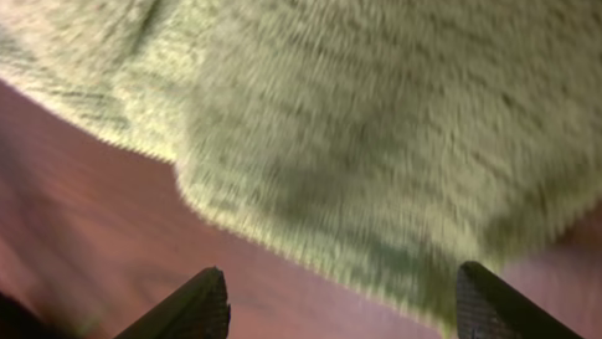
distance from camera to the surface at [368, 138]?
9.9 centimeters.

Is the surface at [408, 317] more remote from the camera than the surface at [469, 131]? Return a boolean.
True

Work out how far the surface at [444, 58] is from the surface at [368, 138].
2.7 centimeters.

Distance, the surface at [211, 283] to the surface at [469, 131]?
6.6 centimeters.

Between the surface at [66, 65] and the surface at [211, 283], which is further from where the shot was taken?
The surface at [66, 65].

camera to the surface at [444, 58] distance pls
8.2 centimeters.

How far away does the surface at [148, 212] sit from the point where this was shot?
19.2 centimeters.

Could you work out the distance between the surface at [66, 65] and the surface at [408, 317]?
12.8 centimeters.

